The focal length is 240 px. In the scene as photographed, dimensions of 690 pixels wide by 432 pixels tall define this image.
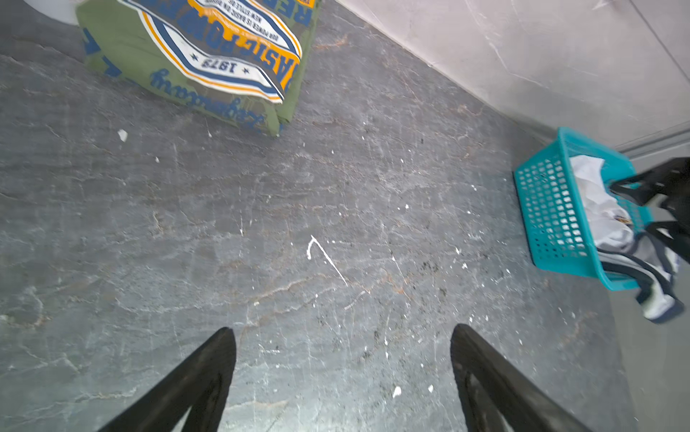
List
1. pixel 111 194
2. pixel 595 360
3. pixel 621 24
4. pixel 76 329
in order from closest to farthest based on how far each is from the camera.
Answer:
pixel 76 329 < pixel 111 194 < pixel 621 24 < pixel 595 360

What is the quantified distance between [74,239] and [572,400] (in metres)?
0.710

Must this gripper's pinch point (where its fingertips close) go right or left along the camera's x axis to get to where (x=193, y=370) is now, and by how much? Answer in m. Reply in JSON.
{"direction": "left", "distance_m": 0.043}

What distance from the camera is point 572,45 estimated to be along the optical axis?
0.442 meters

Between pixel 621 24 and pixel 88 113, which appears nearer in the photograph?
pixel 88 113

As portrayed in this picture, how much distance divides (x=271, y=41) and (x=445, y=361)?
0.433 metres

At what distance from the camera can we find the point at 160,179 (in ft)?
0.748

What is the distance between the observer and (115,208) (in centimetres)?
20.8

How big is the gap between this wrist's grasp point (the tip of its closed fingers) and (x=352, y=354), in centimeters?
20.1

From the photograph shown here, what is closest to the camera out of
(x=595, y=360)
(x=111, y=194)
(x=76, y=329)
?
(x=76, y=329)

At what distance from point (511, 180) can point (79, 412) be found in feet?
2.163

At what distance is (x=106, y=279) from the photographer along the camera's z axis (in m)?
0.194

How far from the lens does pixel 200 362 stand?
0.073 m

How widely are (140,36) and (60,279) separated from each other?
0.197 meters

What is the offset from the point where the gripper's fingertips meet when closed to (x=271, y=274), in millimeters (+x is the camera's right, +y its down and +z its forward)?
(-75, 14, 156)

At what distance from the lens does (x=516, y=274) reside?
1.417 ft

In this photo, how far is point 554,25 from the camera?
420 mm

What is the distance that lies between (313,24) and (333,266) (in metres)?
0.298

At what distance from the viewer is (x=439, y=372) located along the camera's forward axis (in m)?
0.310

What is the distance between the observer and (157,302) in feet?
0.671

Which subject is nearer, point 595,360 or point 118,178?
point 118,178

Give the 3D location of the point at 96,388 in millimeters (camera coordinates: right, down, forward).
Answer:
(-183, 125, 178)

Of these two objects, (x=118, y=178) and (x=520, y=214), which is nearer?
(x=118, y=178)

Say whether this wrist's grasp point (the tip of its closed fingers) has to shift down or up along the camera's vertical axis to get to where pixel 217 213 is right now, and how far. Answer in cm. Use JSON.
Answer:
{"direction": "up", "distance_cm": 4.5}

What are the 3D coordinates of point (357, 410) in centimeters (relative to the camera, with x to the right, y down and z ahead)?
(1.3, 20.1, 25.4)

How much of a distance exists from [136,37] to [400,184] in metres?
0.324

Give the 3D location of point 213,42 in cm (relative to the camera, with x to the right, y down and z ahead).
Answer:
(-13.5, -15.9, 24.9)
